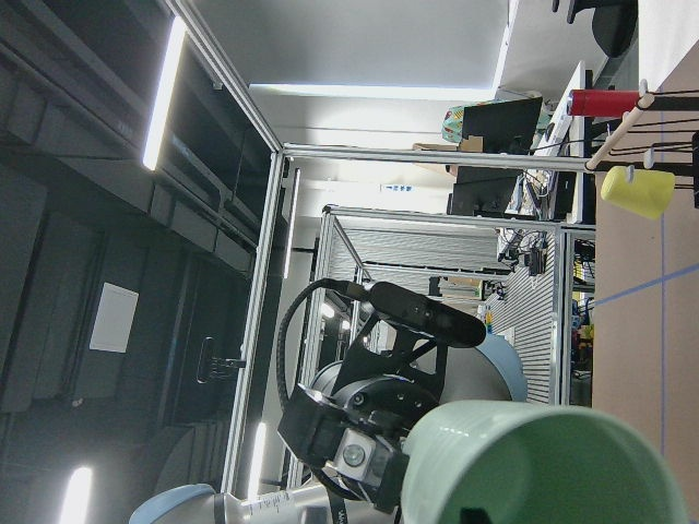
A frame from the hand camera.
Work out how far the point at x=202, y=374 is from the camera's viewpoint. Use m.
roughly 1.353m

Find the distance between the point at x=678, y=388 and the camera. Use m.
roughly 0.852m

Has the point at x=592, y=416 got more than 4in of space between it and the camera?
yes

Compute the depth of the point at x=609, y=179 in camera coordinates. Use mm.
roughly 785mm

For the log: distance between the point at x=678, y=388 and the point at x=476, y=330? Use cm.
roughly 70.2cm

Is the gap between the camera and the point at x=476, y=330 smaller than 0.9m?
yes

